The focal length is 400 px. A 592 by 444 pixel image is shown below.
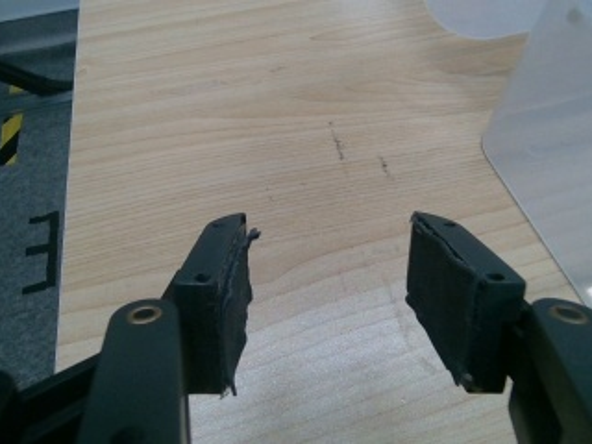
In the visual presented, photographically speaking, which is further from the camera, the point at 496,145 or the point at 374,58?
the point at 374,58

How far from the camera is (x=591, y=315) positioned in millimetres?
68

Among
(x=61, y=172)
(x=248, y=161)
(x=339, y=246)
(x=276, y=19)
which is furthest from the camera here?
(x=61, y=172)

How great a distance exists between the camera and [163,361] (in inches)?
2.27

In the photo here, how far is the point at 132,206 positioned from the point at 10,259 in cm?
82.9

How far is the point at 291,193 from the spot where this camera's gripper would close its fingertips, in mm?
100

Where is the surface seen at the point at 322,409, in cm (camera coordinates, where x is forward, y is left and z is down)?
(15.7, -1.0, 7.3)

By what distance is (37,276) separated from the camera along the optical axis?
0.821 meters

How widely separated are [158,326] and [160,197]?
0.513 feet

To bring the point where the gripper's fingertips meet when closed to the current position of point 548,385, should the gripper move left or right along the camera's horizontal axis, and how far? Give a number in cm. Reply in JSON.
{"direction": "right", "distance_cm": 3.0}

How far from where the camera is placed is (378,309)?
177 mm

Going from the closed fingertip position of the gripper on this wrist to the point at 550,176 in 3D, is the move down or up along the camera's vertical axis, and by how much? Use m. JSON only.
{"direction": "up", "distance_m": 0.022}

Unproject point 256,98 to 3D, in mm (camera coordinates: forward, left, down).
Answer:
(246, 25, -76)

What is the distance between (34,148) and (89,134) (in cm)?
95.9

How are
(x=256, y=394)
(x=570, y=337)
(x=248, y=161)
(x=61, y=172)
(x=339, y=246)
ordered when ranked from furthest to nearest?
(x=61, y=172) > (x=248, y=161) > (x=339, y=246) > (x=256, y=394) > (x=570, y=337)

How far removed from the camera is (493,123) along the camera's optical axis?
0.211 m

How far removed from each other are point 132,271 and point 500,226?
17.9 centimetres

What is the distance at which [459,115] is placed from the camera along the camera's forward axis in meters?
0.236

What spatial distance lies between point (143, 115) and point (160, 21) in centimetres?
9.6

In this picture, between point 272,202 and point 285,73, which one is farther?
point 285,73

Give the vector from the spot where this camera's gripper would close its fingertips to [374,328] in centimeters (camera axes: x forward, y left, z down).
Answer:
(6.1, -2.6, 4.4)

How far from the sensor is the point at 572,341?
61mm

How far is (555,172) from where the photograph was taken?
0.176m

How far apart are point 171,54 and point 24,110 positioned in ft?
3.501

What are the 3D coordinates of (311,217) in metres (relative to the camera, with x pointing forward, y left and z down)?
(0.202, -0.008, -0.002)

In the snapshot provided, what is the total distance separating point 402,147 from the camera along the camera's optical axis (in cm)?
22.4

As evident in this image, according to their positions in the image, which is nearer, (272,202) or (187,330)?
(187,330)
